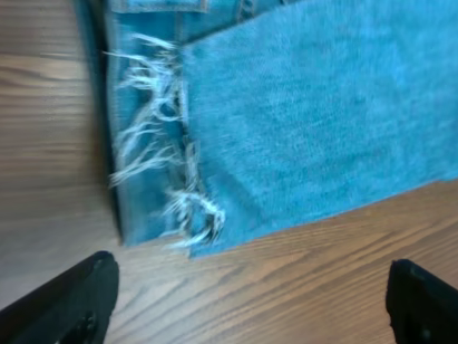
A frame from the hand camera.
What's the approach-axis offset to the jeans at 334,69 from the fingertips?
7.3 inches

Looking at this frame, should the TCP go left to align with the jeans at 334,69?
no

